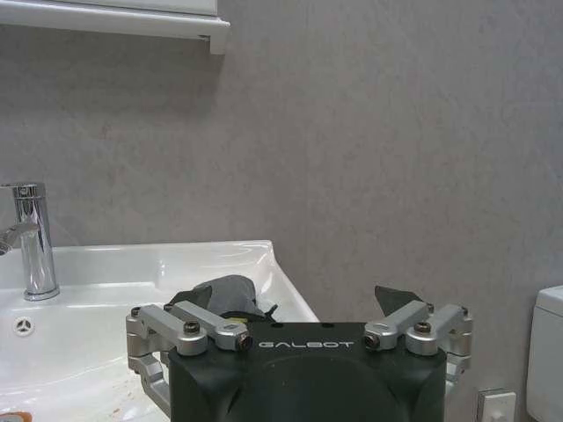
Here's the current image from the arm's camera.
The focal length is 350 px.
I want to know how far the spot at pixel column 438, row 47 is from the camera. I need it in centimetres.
I'd say 74.4 centimetres.

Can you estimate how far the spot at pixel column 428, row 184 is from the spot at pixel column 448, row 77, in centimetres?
That's roughly 24.0 centimetres.

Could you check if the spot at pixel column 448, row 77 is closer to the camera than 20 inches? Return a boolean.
False

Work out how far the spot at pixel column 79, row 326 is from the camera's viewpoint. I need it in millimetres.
Somewhere near 536 millimetres.

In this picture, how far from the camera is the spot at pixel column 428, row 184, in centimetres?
It's about 77.8 centimetres away.

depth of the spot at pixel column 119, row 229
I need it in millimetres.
Roughly 655 millimetres from the viewpoint.

